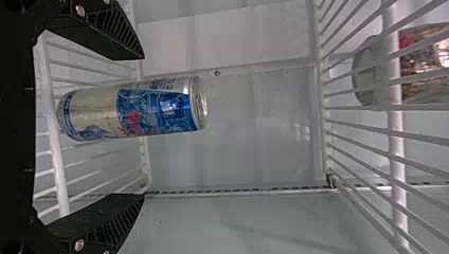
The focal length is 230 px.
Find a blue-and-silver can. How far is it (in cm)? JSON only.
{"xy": [156, 107], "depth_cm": 19.7}
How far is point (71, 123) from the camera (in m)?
0.213
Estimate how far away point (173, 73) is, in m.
0.368
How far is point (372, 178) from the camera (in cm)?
33.5
